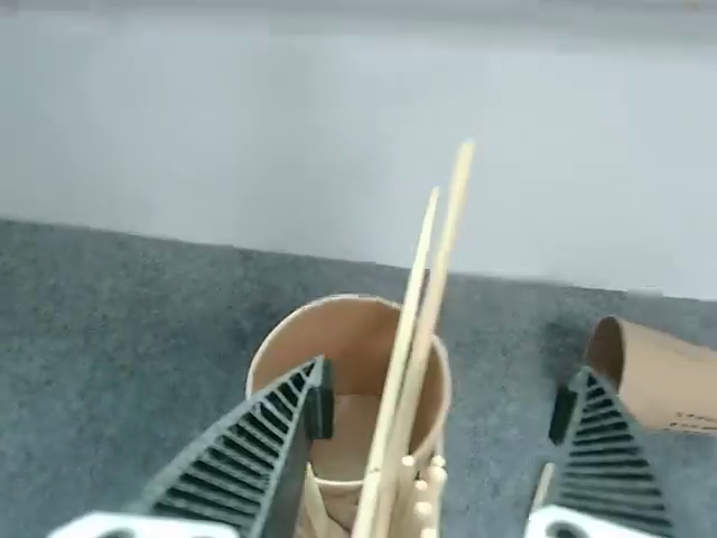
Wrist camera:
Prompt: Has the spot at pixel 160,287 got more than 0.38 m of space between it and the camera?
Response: Yes

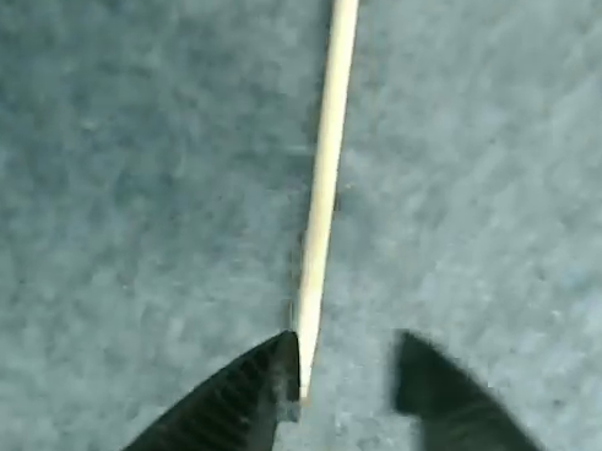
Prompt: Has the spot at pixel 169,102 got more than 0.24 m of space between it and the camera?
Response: No

